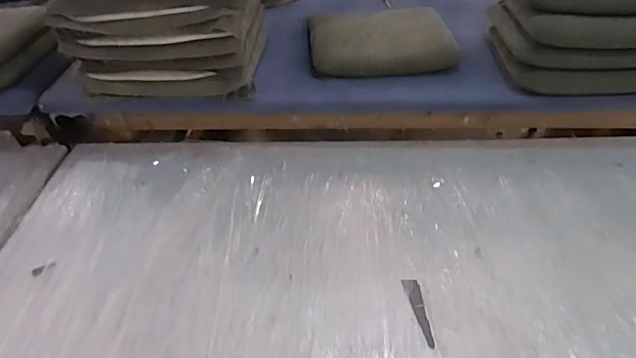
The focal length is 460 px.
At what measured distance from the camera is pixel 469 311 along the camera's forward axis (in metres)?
0.904

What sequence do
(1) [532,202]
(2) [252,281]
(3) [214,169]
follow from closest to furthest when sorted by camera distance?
(2) [252,281] < (1) [532,202] < (3) [214,169]

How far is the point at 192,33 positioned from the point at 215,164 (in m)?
0.345

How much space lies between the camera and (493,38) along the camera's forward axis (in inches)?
56.30

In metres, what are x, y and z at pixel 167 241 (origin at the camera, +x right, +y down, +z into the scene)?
(-0.347, 0.144, 1.086)

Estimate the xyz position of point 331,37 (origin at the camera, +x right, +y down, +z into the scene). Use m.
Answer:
(0.043, -0.427, 1.382)

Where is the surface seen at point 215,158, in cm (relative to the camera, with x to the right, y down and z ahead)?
(-28.4, -5.6, 129.9)

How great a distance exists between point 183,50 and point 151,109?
0.257 m

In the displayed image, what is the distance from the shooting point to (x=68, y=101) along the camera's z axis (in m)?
1.348

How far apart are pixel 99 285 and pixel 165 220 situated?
20.4cm

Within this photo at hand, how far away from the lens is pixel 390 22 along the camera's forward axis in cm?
142.3

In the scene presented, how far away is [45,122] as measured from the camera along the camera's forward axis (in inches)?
54.65

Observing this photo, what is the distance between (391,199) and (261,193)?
1.101 ft

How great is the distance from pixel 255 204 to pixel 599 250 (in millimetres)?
819

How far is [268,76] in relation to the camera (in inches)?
52.53

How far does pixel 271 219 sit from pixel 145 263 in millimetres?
296

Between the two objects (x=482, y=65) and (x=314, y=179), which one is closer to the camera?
(x=314, y=179)

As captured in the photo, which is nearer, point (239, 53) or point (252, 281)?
point (252, 281)

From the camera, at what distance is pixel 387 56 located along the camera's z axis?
1.304 m

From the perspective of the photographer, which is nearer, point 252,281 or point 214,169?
point 252,281

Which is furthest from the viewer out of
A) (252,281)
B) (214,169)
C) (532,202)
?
(214,169)

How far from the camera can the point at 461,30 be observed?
5.037 ft

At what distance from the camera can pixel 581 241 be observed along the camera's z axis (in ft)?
3.364
